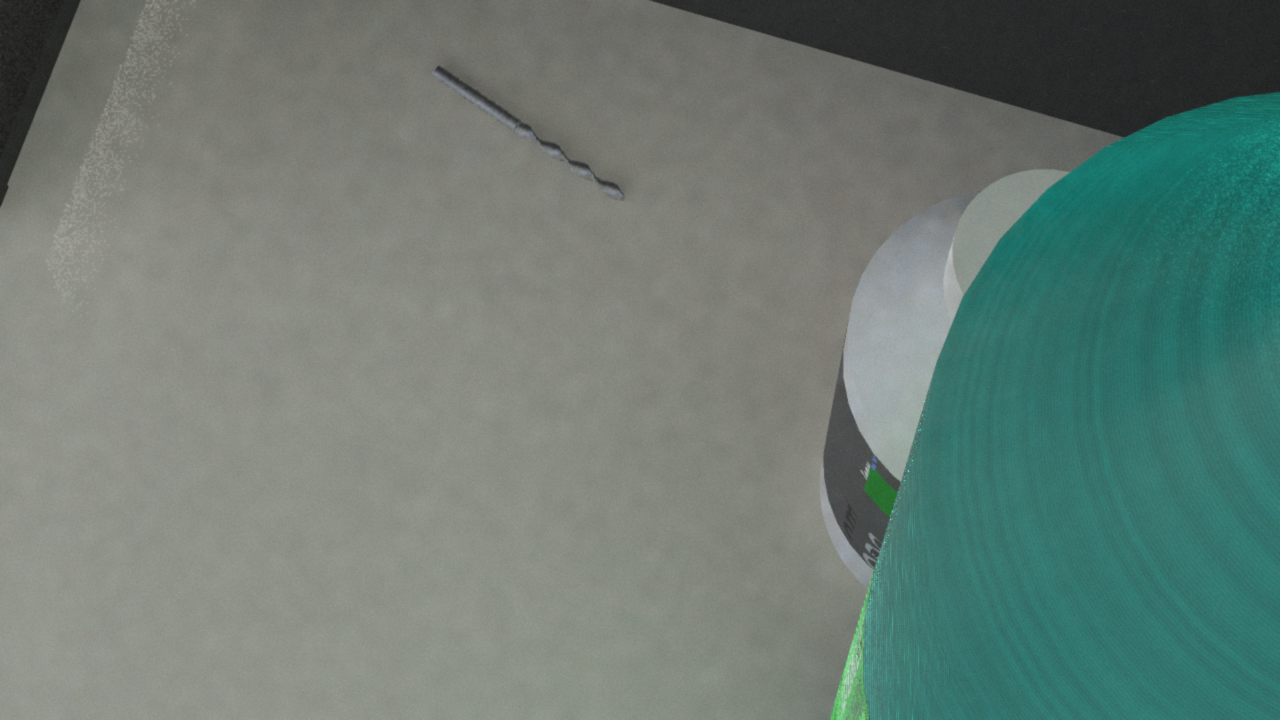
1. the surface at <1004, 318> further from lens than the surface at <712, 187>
No
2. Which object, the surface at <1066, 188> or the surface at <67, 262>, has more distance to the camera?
The surface at <67, 262>
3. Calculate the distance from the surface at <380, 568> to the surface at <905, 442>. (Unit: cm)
13.0 centimeters
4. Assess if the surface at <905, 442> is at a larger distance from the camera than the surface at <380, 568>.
No
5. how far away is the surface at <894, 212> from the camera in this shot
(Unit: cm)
49.4 centimeters
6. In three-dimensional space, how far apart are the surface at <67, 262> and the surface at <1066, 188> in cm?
30.5 centimeters
